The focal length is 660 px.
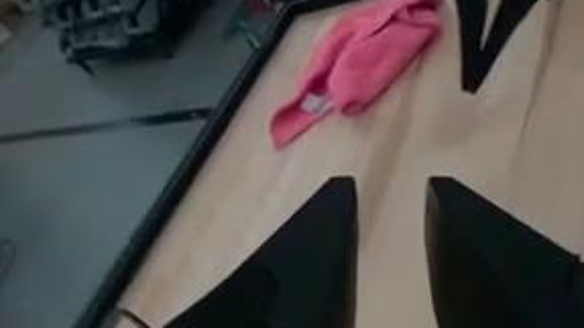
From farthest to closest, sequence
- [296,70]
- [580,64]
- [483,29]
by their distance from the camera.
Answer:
1. [296,70]
2. [580,64]
3. [483,29]

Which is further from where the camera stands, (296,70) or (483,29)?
(296,70)

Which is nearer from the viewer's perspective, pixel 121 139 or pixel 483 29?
pixel 483 29

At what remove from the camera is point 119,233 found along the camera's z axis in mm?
2889

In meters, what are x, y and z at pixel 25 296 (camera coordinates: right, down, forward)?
(-1.147, 0.564, 2.978)

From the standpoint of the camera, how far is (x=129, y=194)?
10.081ft

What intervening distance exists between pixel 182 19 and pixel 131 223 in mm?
1626

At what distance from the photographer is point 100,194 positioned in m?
3.236

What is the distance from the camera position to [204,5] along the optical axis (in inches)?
162.69

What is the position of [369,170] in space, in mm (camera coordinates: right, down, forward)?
(72, 5, 607)

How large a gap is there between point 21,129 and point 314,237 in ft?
15.713

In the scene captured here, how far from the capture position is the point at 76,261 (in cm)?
293.4

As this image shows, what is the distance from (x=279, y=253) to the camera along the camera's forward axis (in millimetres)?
78

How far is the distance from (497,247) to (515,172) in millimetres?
456

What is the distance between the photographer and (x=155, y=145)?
10.643 feet

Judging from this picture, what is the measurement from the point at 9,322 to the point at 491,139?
2.799 meters

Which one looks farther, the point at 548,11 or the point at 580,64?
the point at 548,11

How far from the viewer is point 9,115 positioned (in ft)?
16.013

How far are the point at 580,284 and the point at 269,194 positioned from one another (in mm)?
603

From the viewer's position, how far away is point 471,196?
0.308ft

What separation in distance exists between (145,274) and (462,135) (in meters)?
0.352

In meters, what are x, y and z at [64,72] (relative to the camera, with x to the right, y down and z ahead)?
(-1.650, -0.672, 4.839)

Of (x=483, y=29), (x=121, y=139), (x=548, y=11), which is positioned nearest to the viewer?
(x=483, y=29)
